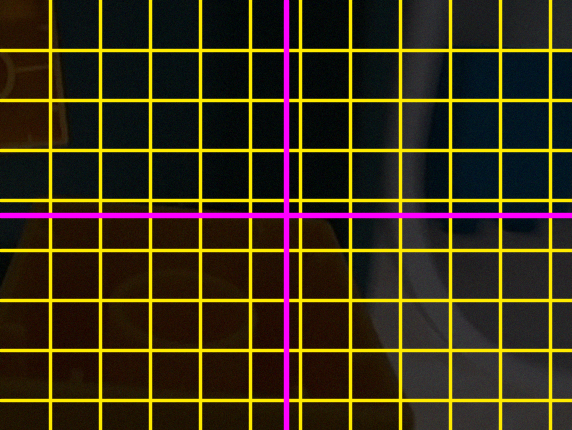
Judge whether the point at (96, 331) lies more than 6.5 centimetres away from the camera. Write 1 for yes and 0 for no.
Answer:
1
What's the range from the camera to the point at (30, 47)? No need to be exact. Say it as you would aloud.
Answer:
Fourteen centimetres
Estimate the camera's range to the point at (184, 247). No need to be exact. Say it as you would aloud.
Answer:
Eight centimetres
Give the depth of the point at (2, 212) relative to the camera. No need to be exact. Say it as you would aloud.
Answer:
Seventeen centimetres
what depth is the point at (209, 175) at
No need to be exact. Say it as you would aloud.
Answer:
Seventeen centimetres
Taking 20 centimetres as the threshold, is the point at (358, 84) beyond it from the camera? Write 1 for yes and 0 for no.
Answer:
0
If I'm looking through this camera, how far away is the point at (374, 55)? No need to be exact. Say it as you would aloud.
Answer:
Twelve centimetres
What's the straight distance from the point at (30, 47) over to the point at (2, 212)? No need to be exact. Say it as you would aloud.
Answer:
Four centimetres
